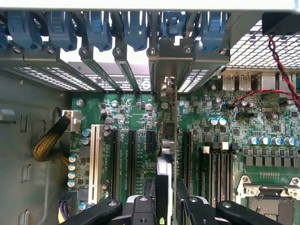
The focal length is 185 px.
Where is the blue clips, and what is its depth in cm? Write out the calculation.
Position in the image: (136, 28)
Endpoints: (124, 32), (146, 30)
Apparent size = √((146 - 124)² + (32 - 30)²) = 22 px
Actual size ≈ 1.2 cm
Depth = focal length × actual size / apparent size = 185 × 1.2 / 22 = 10.1 cm
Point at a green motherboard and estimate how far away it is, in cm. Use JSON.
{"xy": [136, 117], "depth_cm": 21.7}
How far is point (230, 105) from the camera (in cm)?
19.3
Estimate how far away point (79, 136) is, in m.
0.22
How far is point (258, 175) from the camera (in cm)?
20.8
